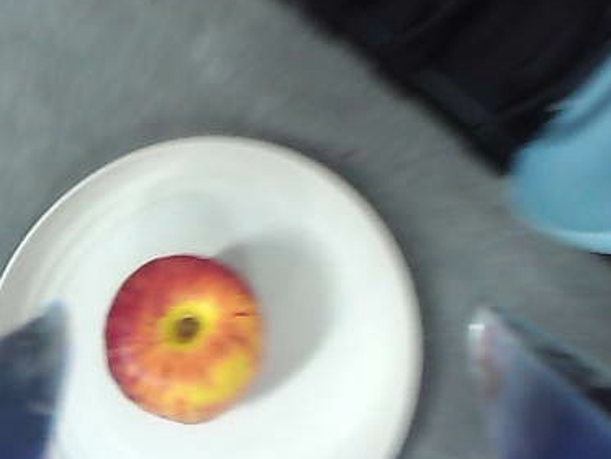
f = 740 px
Determine whether the apple located at (185,336) is positioned to the right of the gripper in the frame.
nope
What forward distance along the gripper's axis separates the fingertips from the apple located at (185,336) in mm? Just the number.
138
